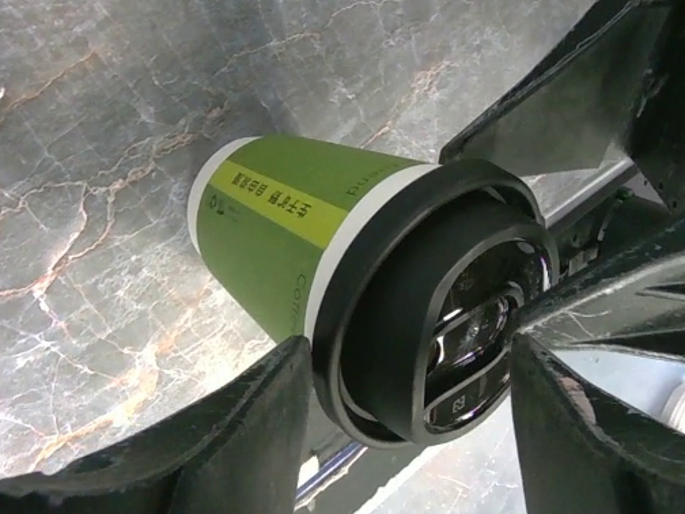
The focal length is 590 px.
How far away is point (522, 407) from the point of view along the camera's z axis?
0.123 meters

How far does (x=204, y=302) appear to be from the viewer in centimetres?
25.1

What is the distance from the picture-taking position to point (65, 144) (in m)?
0.199

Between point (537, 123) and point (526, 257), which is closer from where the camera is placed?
point (526, 257)

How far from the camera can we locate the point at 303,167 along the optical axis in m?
0.189

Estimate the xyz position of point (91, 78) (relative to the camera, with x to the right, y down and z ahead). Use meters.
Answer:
(-0.078, -0.056, 0.197)

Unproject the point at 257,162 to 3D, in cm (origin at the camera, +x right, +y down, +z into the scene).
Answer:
(-2.8, -3.2, 20.7)

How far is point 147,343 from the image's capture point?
242 millimetres

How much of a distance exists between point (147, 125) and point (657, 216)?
0.349 metres

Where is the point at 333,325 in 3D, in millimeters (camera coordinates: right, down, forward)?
(-2, 17, 143)

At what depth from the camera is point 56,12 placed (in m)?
0.185

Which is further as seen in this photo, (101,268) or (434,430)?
(101,268)

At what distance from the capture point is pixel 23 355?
21.5 cm

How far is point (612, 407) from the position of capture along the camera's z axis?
0.090 m

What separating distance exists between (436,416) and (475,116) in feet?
0.654

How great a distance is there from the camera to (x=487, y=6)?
28.9 centimetres

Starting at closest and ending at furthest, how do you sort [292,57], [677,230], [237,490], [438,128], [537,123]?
1. [237,490]
2. [677,230]
3. [537,123]
4. [292,57]
5. [438,128]

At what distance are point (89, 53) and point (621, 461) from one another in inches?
7.49

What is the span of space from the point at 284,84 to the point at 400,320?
13.3cm

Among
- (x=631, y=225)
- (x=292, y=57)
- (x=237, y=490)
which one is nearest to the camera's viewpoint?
(x=237, y=490)

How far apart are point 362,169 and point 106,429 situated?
0.508ft

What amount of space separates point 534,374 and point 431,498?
1.157 ft

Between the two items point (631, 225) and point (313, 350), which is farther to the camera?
point (631, 225)
